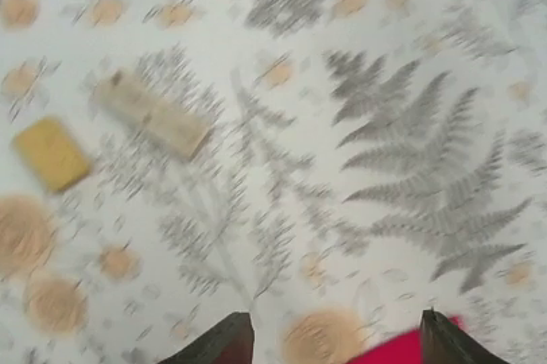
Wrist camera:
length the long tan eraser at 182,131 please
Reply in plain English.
My estimate is 6.1 centimeters.

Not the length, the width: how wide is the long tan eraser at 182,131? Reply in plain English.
Probably around 1.9 centimeters.

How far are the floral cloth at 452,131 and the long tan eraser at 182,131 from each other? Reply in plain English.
It's about 14.9 centimeters.

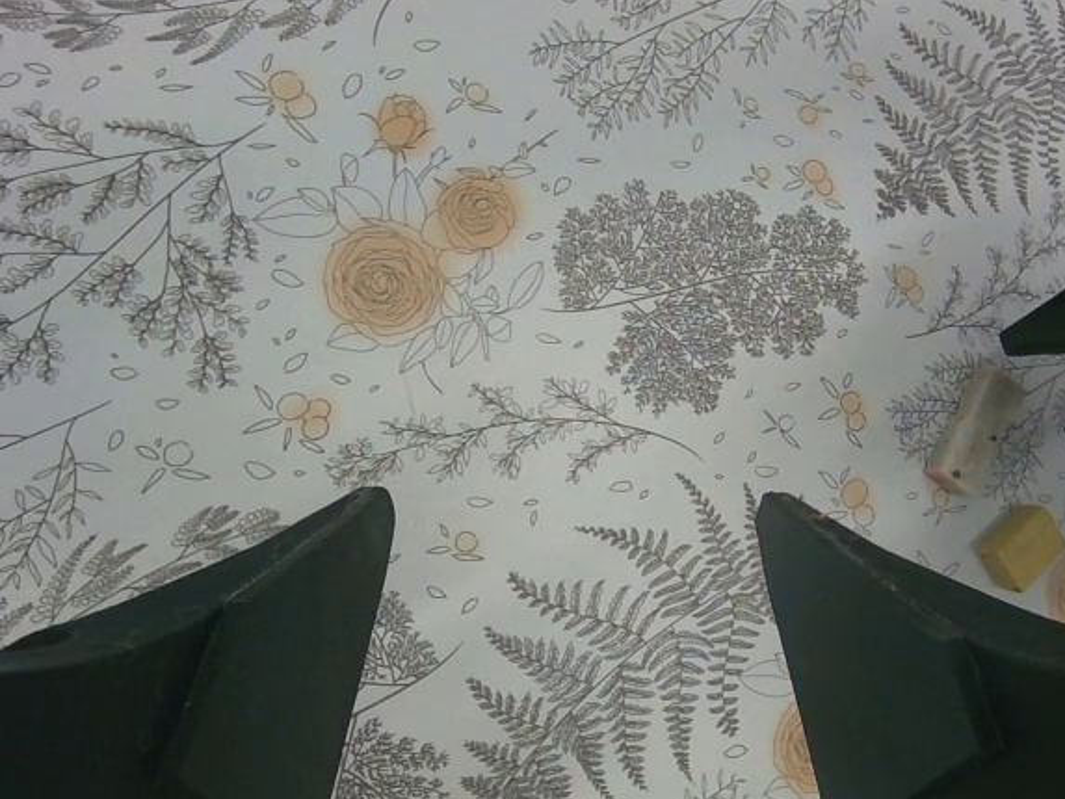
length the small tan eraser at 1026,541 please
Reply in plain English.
My estimate is 3.6 centimeters.

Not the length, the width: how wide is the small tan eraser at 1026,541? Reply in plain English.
Probably around 2.6 centimeters.

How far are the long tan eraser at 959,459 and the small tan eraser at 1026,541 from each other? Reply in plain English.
It's about 4.8 centimeters.

